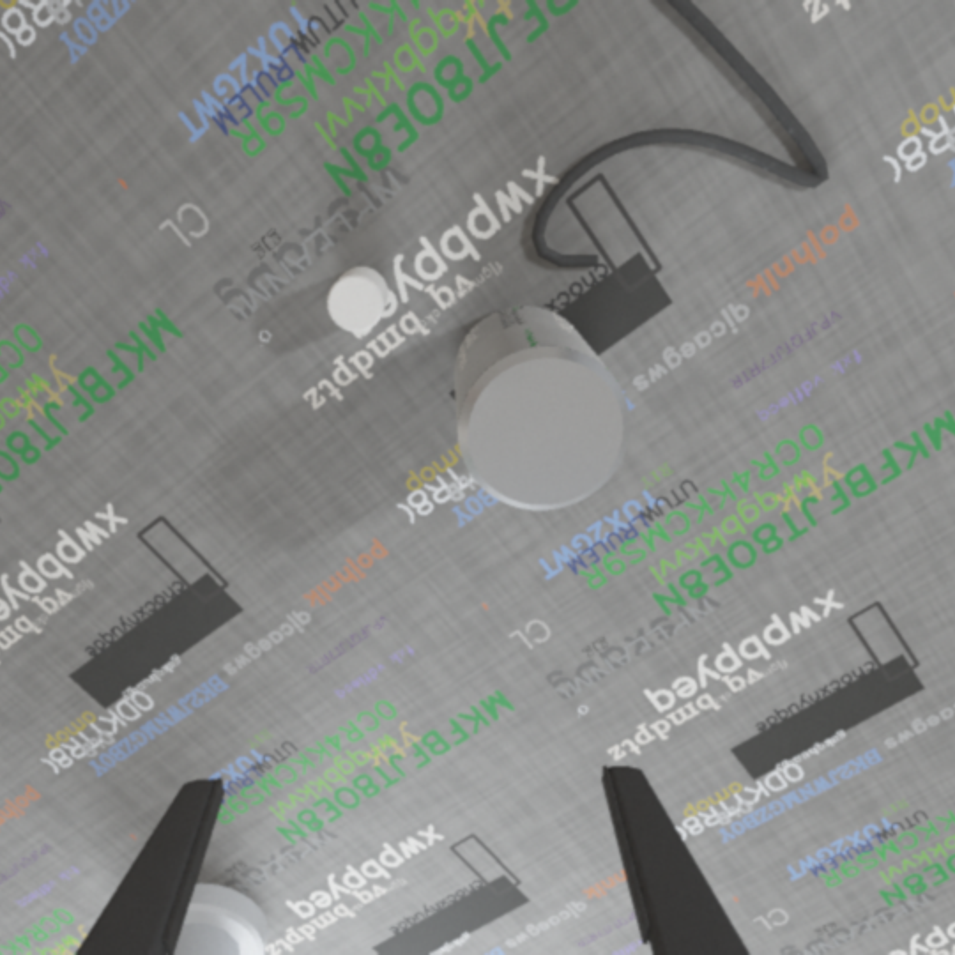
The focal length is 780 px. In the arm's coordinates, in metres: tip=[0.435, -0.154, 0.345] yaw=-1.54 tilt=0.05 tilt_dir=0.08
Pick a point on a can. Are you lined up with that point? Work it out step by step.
Can: pixel (536, 411)
Spot straight below the gripper: (430, 381)
Error right in the picture: about 0.047 m
Error up in the picture: about 0.014 m, ignoring height (the point only appears below the landing spot because of the viewpoint)
Picture right, in the arm's axes = (cos(yaw), sin(yaw)) = (cos(-1.54), sin(-1.54)) = (0.031, -1.000)
Picture up, in the arm's axes = (-sin(yaw), cos(yaw)) = (1.000, 0.031)
Move = error right * picture right + error up * picture up = 0.047 * (0.031, -1.000) + 0.014 * (1.000, 0.031) = (0.015, -0.047) m
Goal = tip + move = (0.435, -0.154) + (0.015, -0.047) = (0.450, -0.201) m
Distance to move = sqrt(0.015^2 + (-0.047)^2) = 0.049 m
Lined up (within 0.02 m)? 0.049 >= 0.02, so no
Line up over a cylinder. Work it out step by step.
Cylinder: pixel (358, 299)
Spot straight below the gripper: (430, 381)
Error right in the picture: about -0.032 m
Error up in the picture: about 0.052 m
Picture right, in the arm's axes = (cos(yaw), sin(yaw)) = (cos(-1.54), sin(-1.54)) = (0.031, -1.000)
Picture up, in the arm's axes = (-sin(yaw), cos(yaw)) = (1.000, 0.031)
Move = error right * picture right + error up * picture up = -0.032 * (0.031, -1.000) + 0.052 * (1.000, 0.031) = (0.051, 0.034) m
Goal = tip + move = (0.435, -0.154) + (0.051, 0.034) = (0.486, -0.120) m
Distance to move = sqrt(0.051^2 + 0.034^2) = 0.061 m
Lined up to begin with (within 0.02 m)? 0.061 >= 0.02, so no
